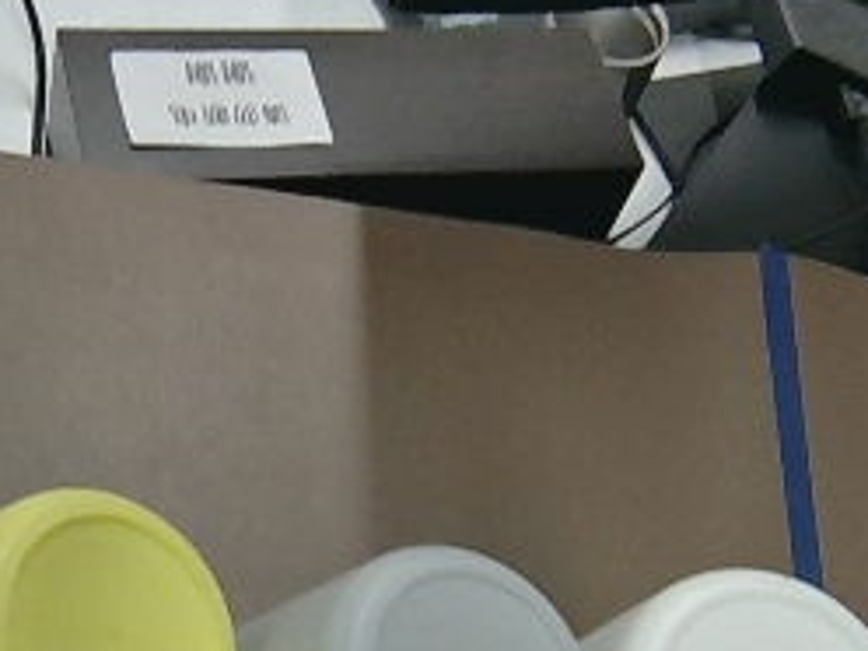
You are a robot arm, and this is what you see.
true length of the small white label at [187, 96]: 0.077 meters.
the small white label at [187, 96] distance from viewpoint: 0.614 meters.
